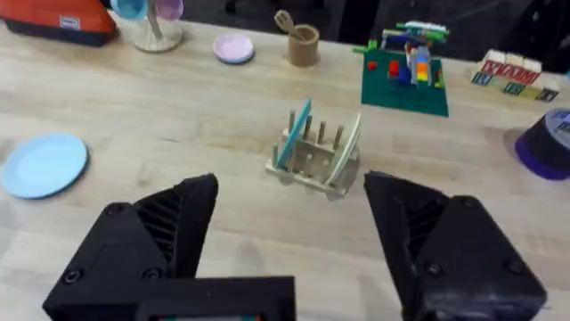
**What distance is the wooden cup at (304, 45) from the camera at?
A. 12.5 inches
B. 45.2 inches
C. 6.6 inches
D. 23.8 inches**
D. 23.8 inches

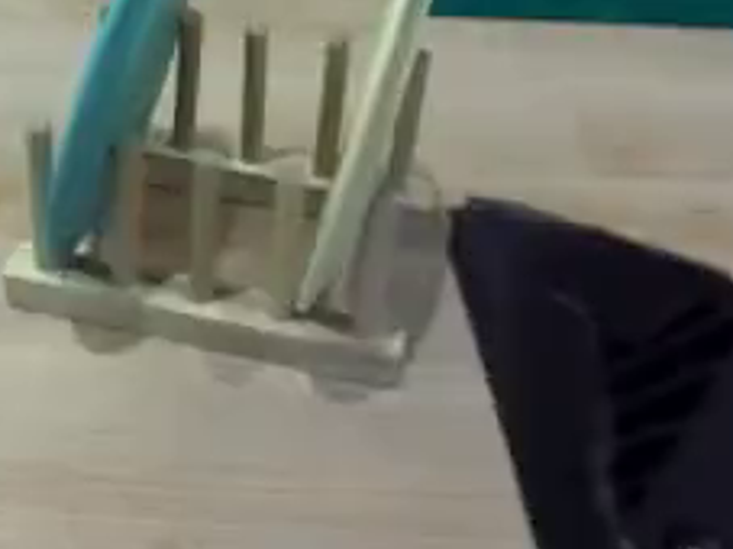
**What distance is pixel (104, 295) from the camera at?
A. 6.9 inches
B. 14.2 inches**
B. 14.2 inches

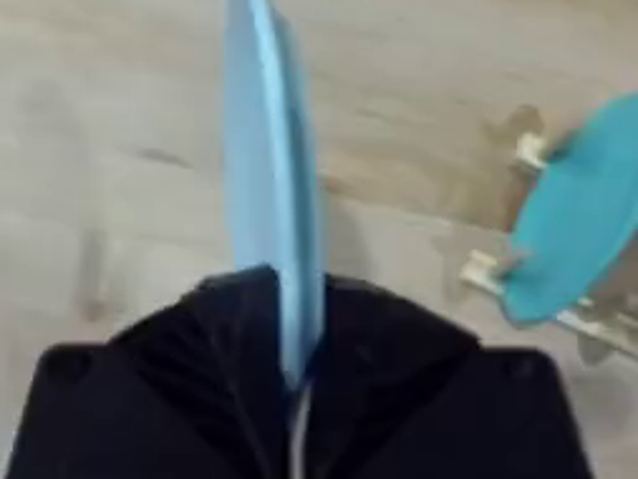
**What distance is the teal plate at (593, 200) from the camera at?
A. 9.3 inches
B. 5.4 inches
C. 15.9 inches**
C. 15.9 inches

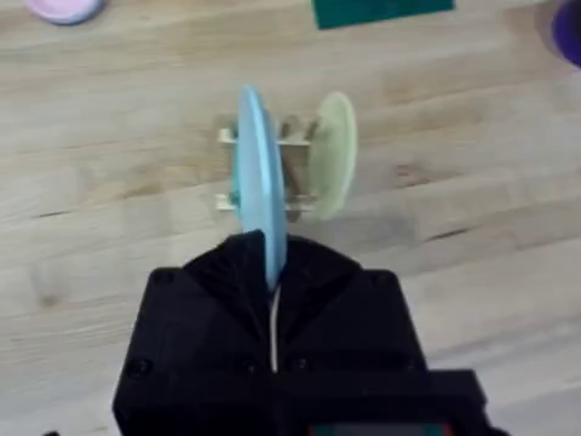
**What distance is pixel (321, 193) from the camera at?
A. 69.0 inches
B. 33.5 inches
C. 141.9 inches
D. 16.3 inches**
D. 16.3 inches

